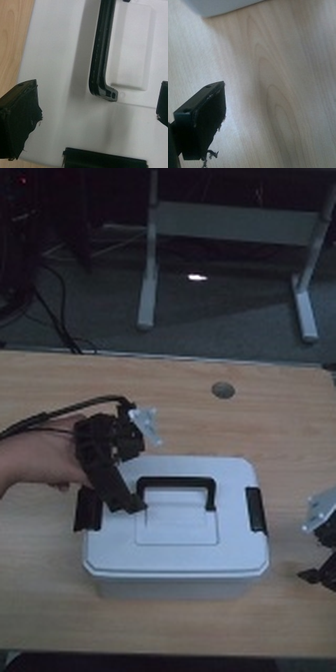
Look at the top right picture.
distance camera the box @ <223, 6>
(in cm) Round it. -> 15 cm
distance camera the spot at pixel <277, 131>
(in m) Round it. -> 0.16 m
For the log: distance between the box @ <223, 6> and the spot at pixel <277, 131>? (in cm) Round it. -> 14 cm
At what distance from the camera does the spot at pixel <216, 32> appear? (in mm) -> 164 mm
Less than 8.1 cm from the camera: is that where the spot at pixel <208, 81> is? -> no
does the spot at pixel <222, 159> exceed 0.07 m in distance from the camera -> yes
